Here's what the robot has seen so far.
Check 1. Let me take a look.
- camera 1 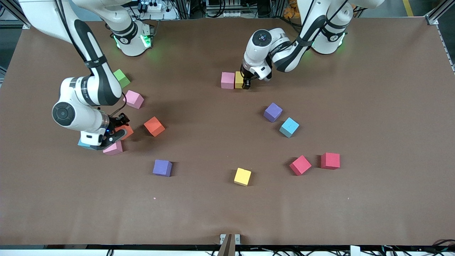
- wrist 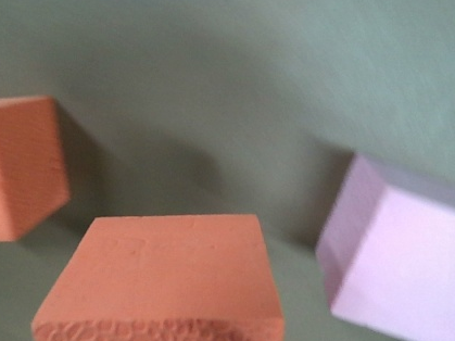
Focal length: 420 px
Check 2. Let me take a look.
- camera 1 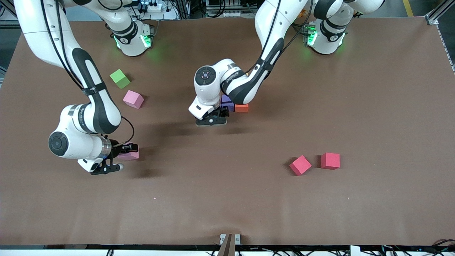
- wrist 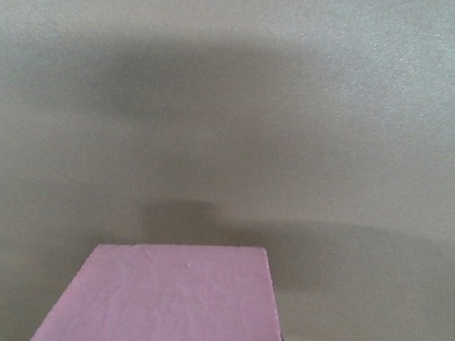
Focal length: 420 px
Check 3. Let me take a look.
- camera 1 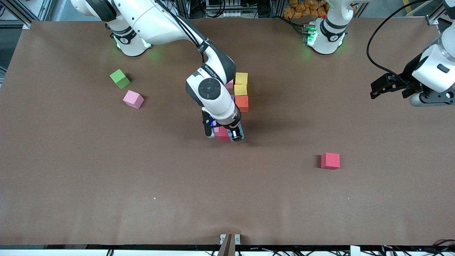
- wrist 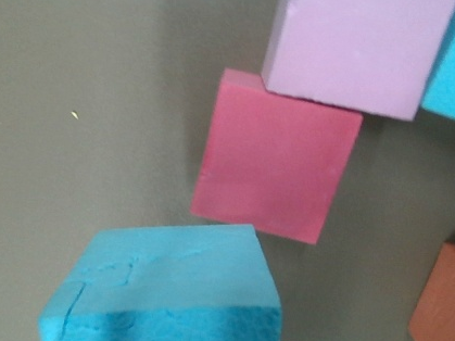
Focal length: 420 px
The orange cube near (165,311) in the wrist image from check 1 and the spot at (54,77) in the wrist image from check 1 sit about 16.6 centimeters from each other.
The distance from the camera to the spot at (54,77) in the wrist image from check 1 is 21.9 centimeters.
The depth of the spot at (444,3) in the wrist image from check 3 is 15.7 centimeters.
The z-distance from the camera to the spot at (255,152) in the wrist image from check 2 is 20.3 centimeters.
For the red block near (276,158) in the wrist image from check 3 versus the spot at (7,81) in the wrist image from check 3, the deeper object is the spot at (7,81) in the wrist image from check 3.
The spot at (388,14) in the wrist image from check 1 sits 19.8 centimeters from the camera.
